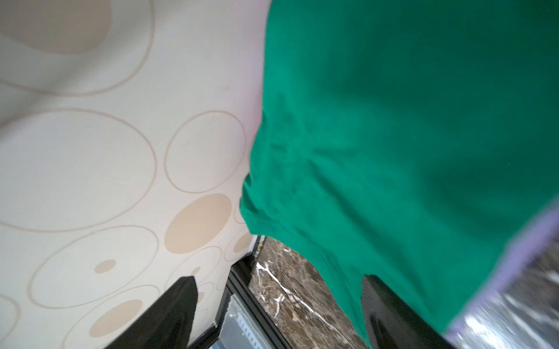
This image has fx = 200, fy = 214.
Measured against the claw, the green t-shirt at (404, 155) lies right.
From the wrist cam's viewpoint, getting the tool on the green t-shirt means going up.
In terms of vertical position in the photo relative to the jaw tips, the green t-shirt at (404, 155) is further up.
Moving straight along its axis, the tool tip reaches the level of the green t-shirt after 4.3 cm.
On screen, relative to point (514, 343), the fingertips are higher.
